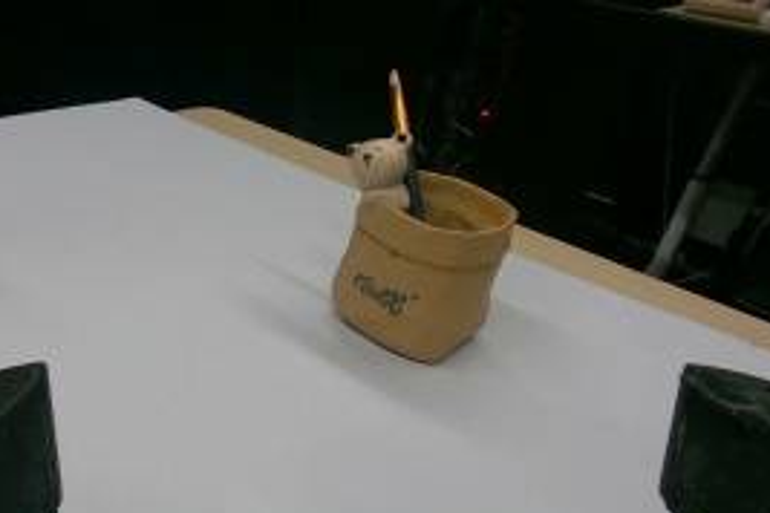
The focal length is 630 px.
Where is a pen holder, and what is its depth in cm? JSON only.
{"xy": [413, 280], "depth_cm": 30.4}
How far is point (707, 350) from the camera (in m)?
0.363
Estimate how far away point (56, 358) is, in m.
0.306
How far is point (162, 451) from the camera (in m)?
0.264
